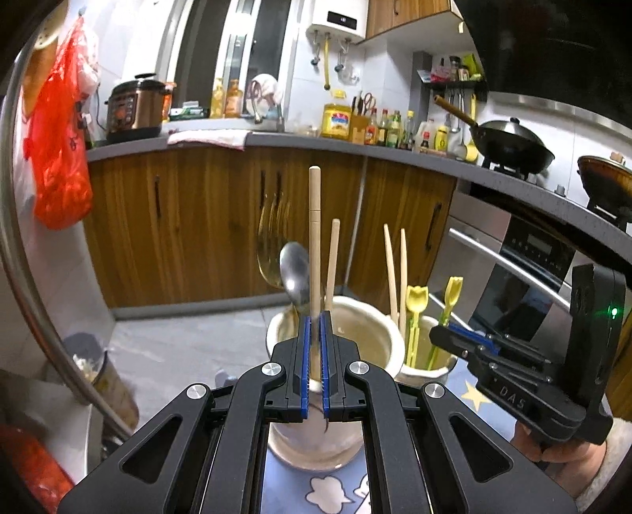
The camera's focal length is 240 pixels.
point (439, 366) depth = 18.8 cm.
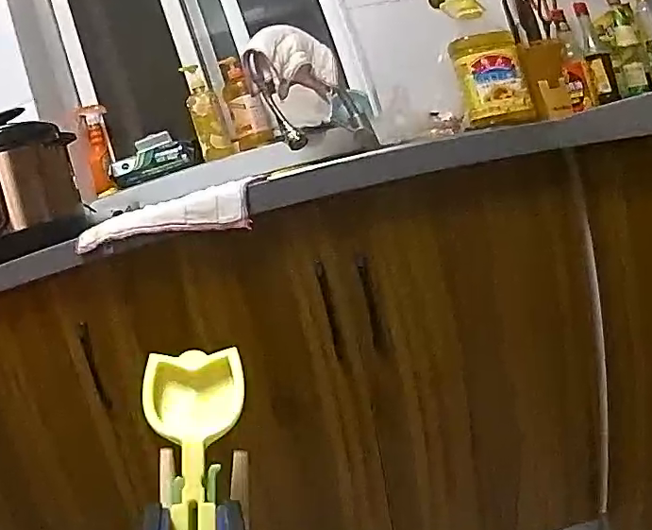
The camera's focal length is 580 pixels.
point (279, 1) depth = 155.0 cm.
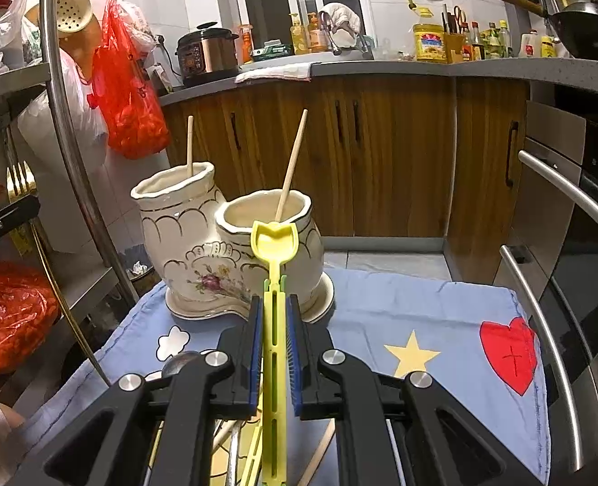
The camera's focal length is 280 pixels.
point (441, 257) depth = 112.9 cm.
